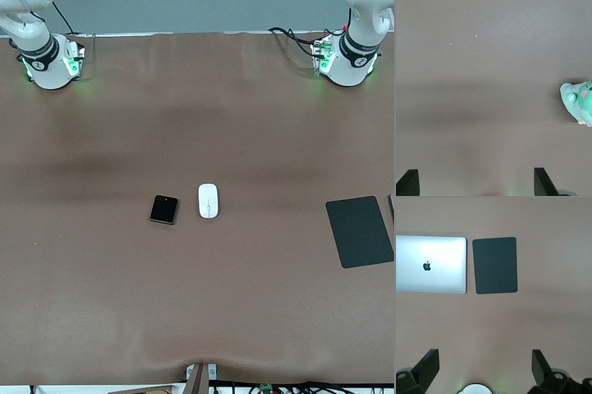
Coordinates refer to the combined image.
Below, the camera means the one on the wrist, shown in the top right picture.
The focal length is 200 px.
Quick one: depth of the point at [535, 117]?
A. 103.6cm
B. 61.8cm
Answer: B.
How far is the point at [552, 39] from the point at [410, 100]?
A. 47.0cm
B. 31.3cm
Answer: A.
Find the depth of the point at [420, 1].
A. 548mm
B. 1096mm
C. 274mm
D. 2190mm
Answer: A.
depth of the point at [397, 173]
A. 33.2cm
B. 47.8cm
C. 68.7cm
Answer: C.
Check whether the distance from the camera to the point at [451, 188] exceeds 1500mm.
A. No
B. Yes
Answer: A.
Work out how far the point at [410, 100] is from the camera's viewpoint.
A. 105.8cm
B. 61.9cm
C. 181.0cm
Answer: B.
